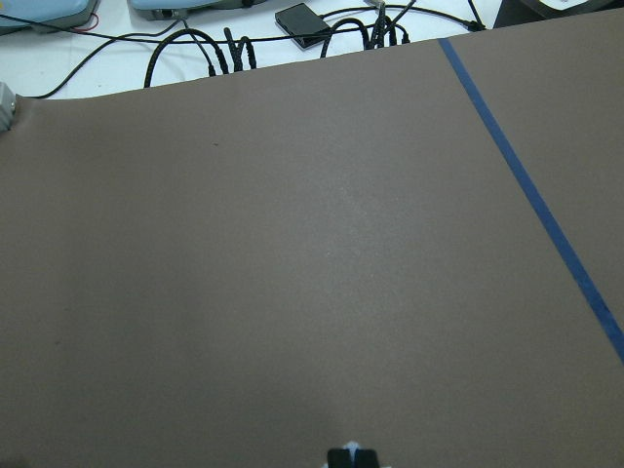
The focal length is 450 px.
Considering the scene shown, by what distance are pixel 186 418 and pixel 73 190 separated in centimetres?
19.0

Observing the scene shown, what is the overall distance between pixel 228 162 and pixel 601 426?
0.29 meters

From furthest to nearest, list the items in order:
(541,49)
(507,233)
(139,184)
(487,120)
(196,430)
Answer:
(541,49), (487,120), (139,184), (507,233), (196,430)

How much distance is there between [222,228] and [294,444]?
146 millimetres

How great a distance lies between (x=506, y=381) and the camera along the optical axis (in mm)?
253

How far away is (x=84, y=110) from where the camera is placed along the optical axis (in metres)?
0.37

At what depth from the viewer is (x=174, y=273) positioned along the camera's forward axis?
294 mm

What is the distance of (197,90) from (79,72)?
10.73 inches

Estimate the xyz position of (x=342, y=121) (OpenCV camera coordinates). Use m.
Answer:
(0.024, -0.089, 0.363)

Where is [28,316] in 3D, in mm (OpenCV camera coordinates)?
(-177, 52, 280)

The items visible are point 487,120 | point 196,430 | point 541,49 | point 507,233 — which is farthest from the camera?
point 541,49

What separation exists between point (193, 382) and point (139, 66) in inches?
17.75

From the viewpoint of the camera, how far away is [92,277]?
29.3cm

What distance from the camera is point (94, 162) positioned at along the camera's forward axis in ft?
1.13

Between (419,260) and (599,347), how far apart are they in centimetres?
11.3

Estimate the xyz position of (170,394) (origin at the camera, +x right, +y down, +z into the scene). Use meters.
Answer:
(-0.080, 0.091, 0.253)

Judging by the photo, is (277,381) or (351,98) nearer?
(277,381)

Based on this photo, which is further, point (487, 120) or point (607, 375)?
point (487, 120)

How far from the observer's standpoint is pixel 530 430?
240 mm

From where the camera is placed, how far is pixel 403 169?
0.34 m

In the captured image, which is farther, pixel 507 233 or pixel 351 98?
pixel 351 98

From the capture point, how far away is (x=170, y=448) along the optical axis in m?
0.24

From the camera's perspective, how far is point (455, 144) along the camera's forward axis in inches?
13.66
